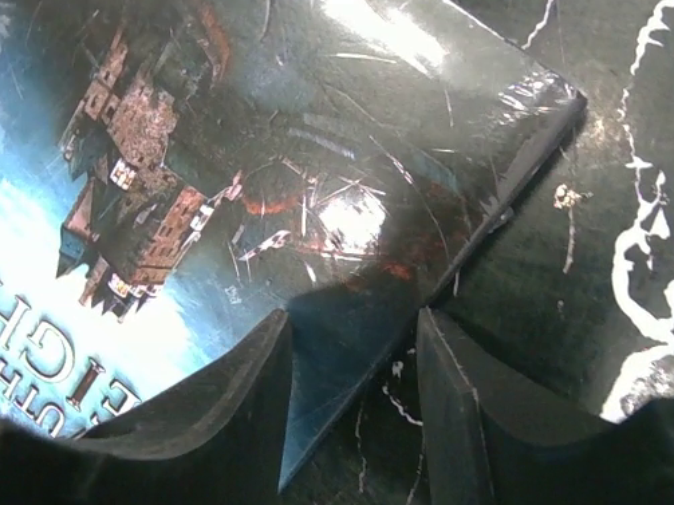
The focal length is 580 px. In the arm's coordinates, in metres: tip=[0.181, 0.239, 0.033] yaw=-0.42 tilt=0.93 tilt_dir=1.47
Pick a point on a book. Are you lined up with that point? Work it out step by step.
Book: at (236, 135)
Going straight down, the gripper lands at: (334, 314)
Error right in the image ~ -0.023 m
Error up in the image ~ 0.046 m
Image right, in the arm's axes = (cos(yaw), sin(yaw)) = (cos(-0.42), sin(-0.42)) = (0.913, -0.408)
Image up, in the arm's axes = (-sin(yaw), cos(yaw)) = (0.408, 0.913)
Move = error right * image right + error up * image up = -0.023 * (0.913, -0.408) + 0.046 * (0.408, 0.913) = (-0.002, 0.051) m
New position = tip + move = (0.181, 0.239) + (-0.002, 0.051) = (0.179, 0.290) m
Distance to move = sqrt((-0.002)**2 + 0.051**2) = 0.051 m
Lined up (within 0.02 m)? 0.051 >= 0.02, so no
